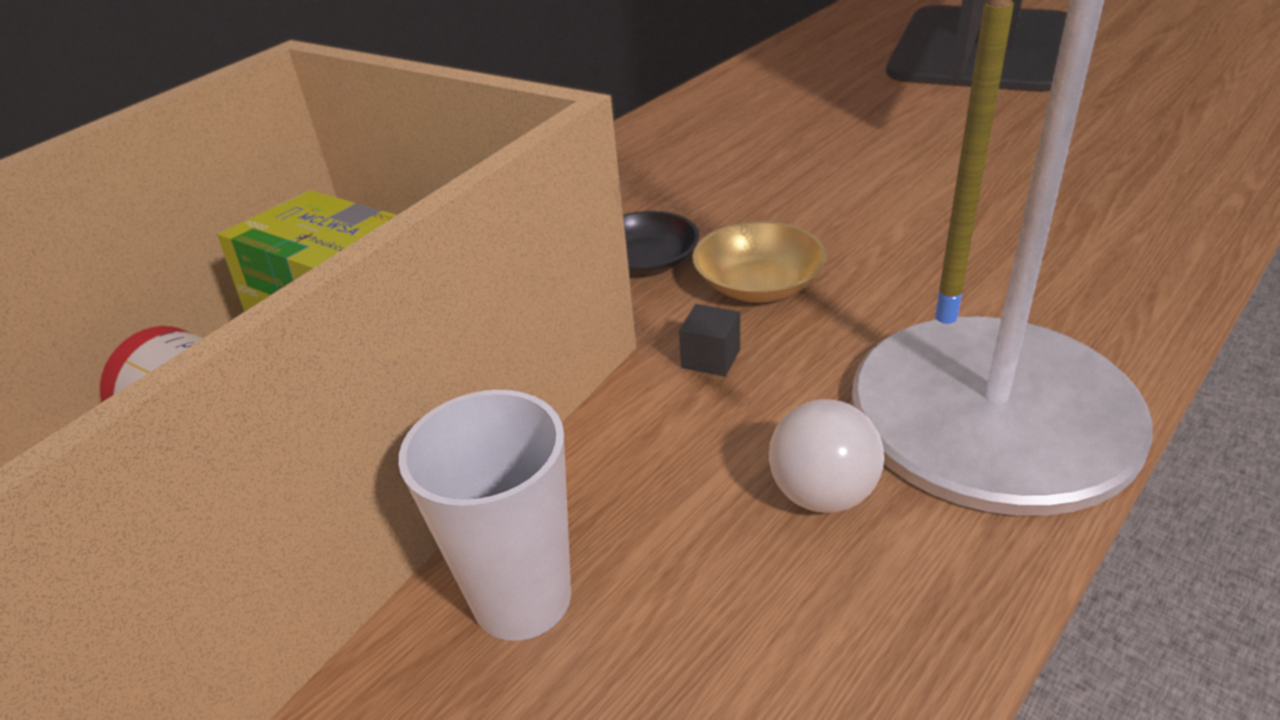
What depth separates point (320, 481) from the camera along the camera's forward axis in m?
0.371

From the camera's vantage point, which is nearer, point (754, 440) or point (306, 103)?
point (754, 440)

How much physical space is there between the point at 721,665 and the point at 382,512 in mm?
170

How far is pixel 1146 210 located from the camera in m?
0.657

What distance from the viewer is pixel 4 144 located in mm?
716

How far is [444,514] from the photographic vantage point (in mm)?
343

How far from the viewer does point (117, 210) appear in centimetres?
51.2

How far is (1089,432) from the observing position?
18.23 inches

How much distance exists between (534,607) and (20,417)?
1.090ft

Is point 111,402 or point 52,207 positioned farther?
point 52,207

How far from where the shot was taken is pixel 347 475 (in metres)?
0.383

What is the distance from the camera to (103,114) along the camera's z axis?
0.762 m

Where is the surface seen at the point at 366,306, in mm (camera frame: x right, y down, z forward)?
(-113, -22, 365)

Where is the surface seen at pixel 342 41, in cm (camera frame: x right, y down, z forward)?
(-30.6, -32.8, 90.5)

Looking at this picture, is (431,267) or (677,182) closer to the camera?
(431,267)

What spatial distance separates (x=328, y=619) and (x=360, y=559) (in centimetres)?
2.9

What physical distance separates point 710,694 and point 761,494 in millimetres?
119
